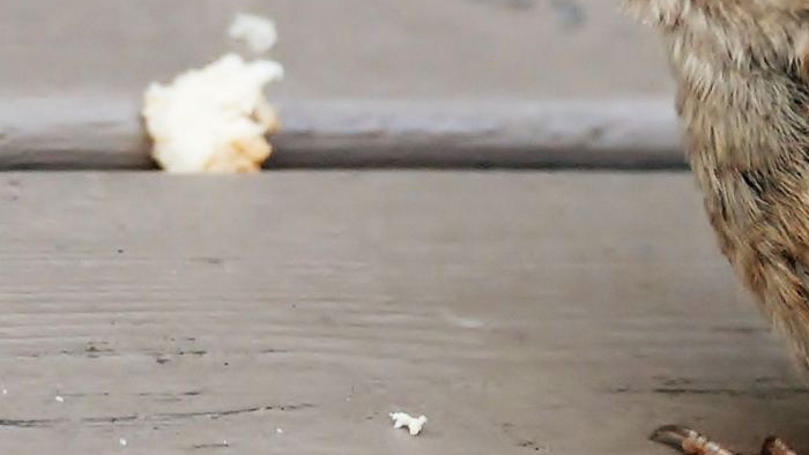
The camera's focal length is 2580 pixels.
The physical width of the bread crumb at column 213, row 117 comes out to 1.2 cm.
